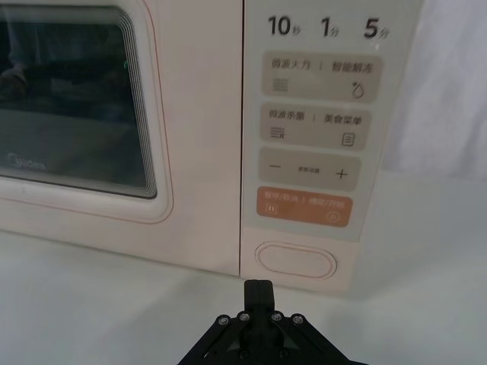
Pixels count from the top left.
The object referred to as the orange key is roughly 5.8 cm long.
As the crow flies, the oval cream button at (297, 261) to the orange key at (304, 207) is 4.7 cm.
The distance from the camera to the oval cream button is 21.3 cm.
